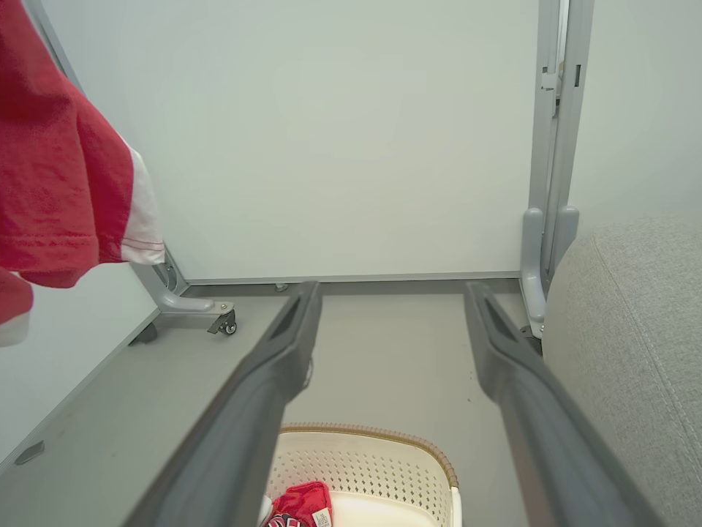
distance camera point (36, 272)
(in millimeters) 184mm
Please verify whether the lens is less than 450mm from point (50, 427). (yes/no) No
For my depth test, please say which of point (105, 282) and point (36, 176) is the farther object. Point (105, 282)
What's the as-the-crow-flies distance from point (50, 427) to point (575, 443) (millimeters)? 1102mm
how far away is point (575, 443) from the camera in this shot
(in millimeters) 58mm
